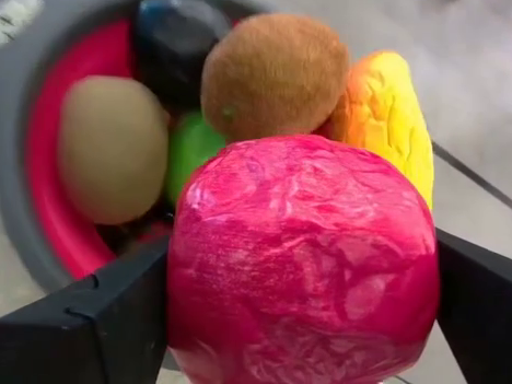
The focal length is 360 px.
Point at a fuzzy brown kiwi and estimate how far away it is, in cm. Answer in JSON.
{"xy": [276, 65], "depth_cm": 13.8}
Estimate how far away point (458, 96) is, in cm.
233.9
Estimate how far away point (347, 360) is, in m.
0.077
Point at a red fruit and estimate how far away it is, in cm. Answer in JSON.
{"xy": [303, 262], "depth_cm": 7.5}
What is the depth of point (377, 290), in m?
0.077
